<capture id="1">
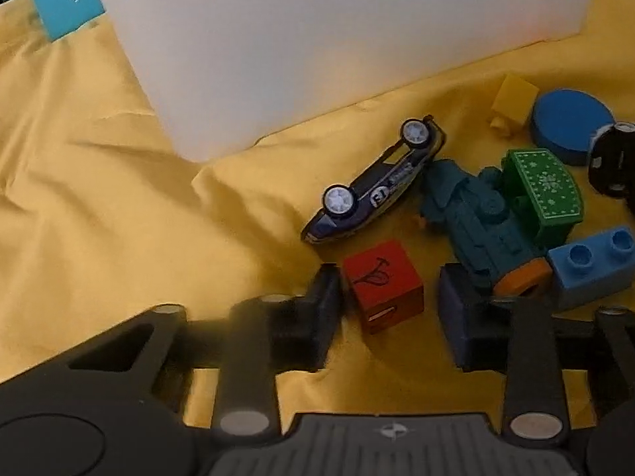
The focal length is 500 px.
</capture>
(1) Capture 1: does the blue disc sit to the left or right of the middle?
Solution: right
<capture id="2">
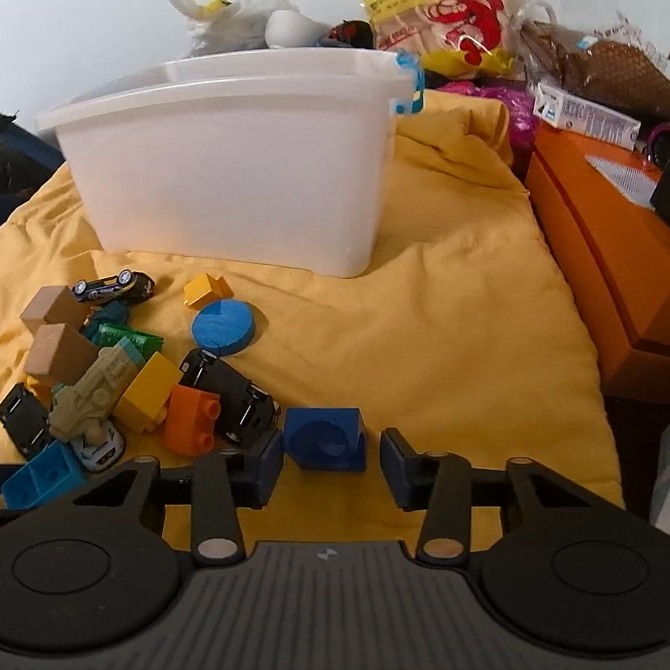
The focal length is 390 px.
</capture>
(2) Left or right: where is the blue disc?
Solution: left
